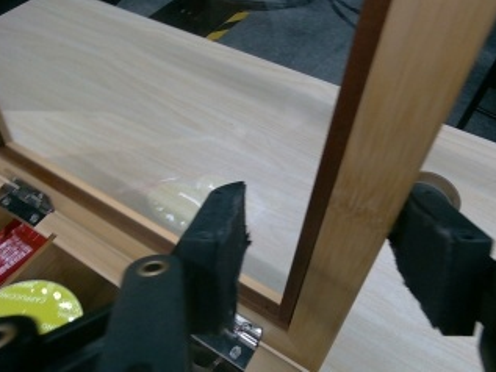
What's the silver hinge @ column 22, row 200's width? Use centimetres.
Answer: 1.7 centimetres
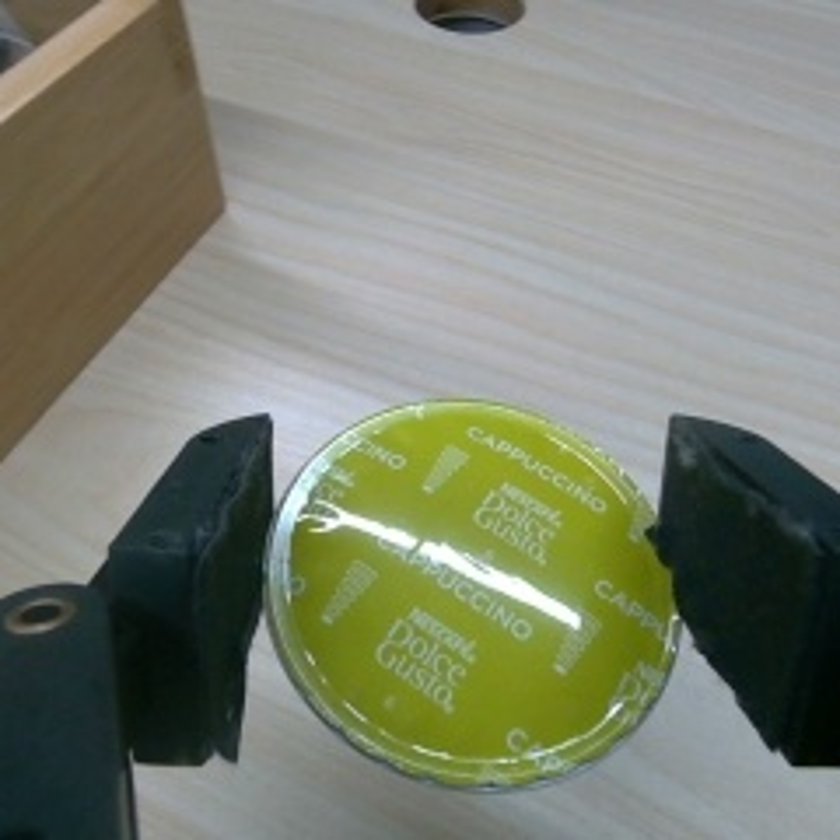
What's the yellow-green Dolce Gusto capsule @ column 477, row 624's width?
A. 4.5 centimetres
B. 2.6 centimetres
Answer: A
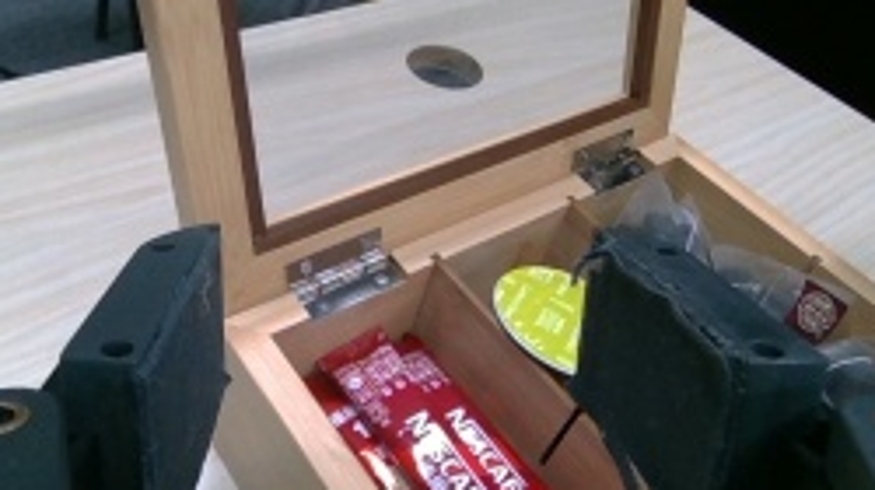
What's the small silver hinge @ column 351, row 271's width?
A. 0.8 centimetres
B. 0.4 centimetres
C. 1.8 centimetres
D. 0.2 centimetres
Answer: C
